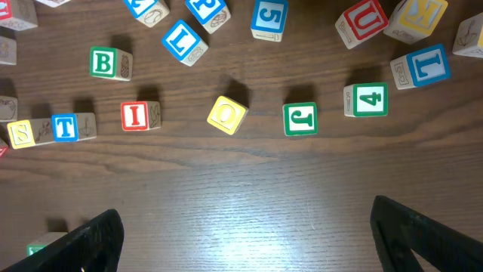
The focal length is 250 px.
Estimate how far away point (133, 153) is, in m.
0.289
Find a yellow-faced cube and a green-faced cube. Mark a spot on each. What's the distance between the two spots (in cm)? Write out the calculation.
Yellow-faced cube: at (229, 112), depth ≈ 23.7 cm
Green-faced cube: at (366, 98), depth ≈ 21.8 cm
Offset across the image ≈ 12.4 cm
Depth offset = 23.7 − 21.8 = 1.9 cm
Straight-line distance = √(offset across the image² + depth offset²) = √(12.4² + 1.9²) = 12.5 cm
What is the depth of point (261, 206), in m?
0.274
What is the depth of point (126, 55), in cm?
26.4
